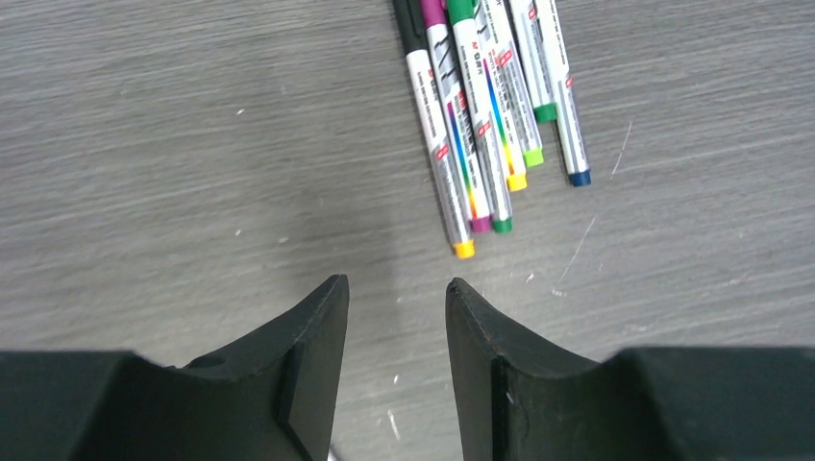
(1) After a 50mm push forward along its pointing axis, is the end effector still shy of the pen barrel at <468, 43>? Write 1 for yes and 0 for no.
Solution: 1
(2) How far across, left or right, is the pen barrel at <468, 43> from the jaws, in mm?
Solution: 33mm right
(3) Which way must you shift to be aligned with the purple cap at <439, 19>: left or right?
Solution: right
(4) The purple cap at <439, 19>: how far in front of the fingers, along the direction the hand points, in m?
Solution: 0.114m
